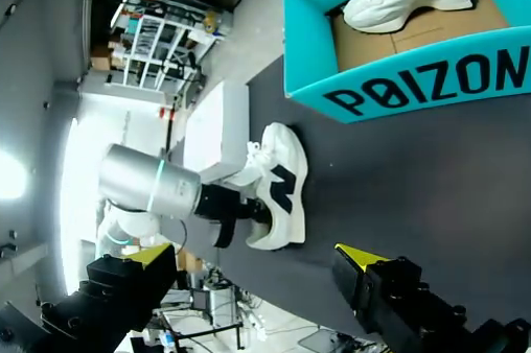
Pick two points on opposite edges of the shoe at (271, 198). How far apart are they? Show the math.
True span ~ 27.9 cm
Edges: (271, 124), (271, 249)
Span in the image = 249 - 124 = 125 px
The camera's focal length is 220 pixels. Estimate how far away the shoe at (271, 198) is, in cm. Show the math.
Depth = focal length * true span / span in the image = 220 * 27.9 / 125 = 49.1 cm
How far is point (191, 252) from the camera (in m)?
1.07
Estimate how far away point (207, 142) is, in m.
0.73
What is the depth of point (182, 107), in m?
4.30
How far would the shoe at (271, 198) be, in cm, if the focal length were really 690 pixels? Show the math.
Depth = focal length * true span / span in the image = 690 * 27.9 / 125 = 154.0 cm
